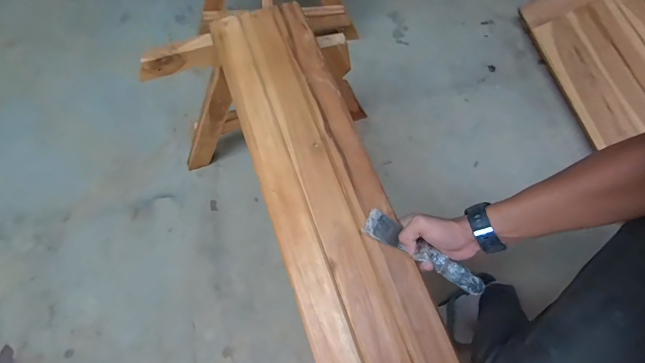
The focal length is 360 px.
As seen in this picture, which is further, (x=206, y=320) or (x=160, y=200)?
(x=160, y=200)

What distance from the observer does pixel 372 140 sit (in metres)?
1.118

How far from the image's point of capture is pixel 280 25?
0.680 metres

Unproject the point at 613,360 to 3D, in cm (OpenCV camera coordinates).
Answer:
(34.6, 21.2, 42.7)

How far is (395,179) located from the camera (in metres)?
1.072

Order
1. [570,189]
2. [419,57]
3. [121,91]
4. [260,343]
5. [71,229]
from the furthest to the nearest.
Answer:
[419,57] → [121,91] → [71,229] → [260,343] → [570,189]

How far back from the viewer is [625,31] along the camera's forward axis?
3.498ft

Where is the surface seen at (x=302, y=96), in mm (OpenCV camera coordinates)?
(-33, -145, 614)

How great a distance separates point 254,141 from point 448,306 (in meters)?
0.655

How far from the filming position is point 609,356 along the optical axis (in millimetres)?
430

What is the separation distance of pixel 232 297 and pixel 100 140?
1.991ft

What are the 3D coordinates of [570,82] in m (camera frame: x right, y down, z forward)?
(0.771, -0.308, 1.114)

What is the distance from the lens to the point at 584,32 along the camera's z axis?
1106 mm

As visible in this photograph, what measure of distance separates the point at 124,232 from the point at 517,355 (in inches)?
37.84

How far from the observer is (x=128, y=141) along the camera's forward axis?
1.052 meters

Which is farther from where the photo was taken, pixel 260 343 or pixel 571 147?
pixel 571 147

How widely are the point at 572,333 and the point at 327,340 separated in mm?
310

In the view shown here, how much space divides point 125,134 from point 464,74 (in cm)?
109.4

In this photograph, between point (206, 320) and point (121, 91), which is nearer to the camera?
point (206, 320)

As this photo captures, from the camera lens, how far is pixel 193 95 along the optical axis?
1.150 meters

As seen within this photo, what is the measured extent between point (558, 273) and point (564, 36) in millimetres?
743

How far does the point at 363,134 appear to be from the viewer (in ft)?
3.690

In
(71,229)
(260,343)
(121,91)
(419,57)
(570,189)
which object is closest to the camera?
(570,189)
